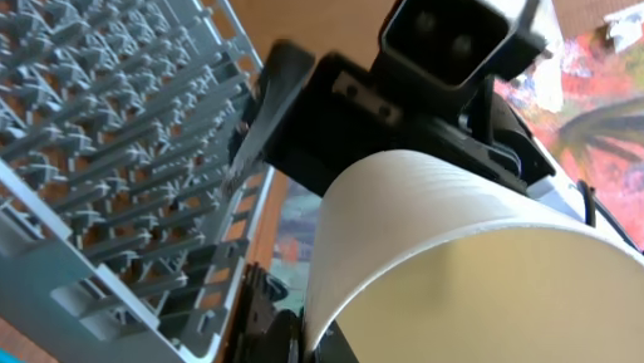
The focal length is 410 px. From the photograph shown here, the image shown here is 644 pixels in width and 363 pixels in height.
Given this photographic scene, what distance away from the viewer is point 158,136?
0.494 meters

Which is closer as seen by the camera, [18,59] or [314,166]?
[314,166]

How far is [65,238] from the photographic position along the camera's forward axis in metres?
0.253

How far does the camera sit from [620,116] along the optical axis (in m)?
0.842

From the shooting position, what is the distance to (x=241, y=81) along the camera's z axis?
637 millimetres

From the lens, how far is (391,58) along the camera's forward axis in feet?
0.615

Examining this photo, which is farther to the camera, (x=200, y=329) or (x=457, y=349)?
(x=200, y=329)

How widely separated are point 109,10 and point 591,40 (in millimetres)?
864

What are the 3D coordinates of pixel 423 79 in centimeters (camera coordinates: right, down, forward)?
(4.6, -4.6, 18.7)

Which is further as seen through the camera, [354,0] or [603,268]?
[354,0]

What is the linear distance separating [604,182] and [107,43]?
94.6cm

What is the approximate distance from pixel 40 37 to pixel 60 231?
9.27 inches

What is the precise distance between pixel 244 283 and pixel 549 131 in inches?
28.03

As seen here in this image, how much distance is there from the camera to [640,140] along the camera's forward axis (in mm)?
838

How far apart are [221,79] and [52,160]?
0.347 m

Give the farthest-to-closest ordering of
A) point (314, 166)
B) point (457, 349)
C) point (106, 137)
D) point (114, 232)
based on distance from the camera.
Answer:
1. point (106, 137)
2. point (114, 232)
3. point (314, 166)
4. point (457, 349)

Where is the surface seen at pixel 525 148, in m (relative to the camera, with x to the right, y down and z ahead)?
(0.135, -0.022, 0.276)

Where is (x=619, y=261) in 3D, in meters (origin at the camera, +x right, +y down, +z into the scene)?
(0.064, 0.017, 0.089)

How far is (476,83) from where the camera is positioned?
183 mm

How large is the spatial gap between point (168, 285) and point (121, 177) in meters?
0.133

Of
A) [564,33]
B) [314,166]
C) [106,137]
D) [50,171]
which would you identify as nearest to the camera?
[314,166]

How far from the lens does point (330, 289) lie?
8.2 cm

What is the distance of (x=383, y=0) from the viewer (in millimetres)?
753
